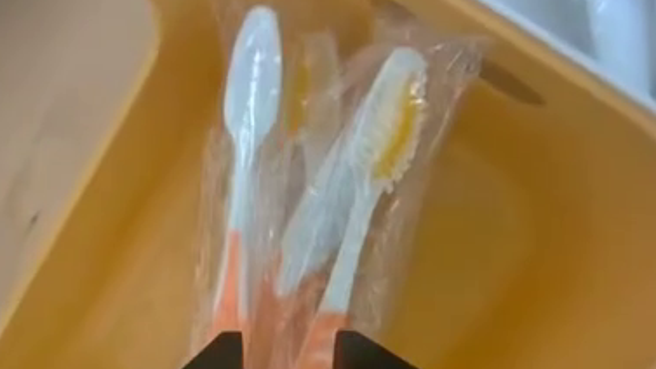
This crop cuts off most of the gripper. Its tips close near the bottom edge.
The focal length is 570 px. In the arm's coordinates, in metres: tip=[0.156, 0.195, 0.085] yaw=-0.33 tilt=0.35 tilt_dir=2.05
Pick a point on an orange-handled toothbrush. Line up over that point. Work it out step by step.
Orange-handled toothbrush: pixel (355, 235)
Spot straight below the gripper: (319, 321)
Gap right in the picture ≈ 0.008 m
Gap up in the picture ≈ 0.022 m
Picture right, in the arm's axes = (cos(yaw), sin(yaw)) = (cos(-0.33), sin(-0.33)) = (0.946, -0.324)
Picture up, in the arm's axes = (-sin(yaw), cos(yaw)) = (0.324, 0.946)
Move = gap right × picture right + gap up × picture up = 0.008 × (0.946, -0.324) + 0.022 × (0.324, 0.946) = (0.015, 0.018) m
Target = tip + move = (0.156, 0.195) + (0.015, 0.018) = (0.171, 0.213) m
Distance to move = √(0.015² + 0.018²) = 0.023 m
Lined up before the move (within 0.02 m)? 0.023 ≥ 0.02, so no
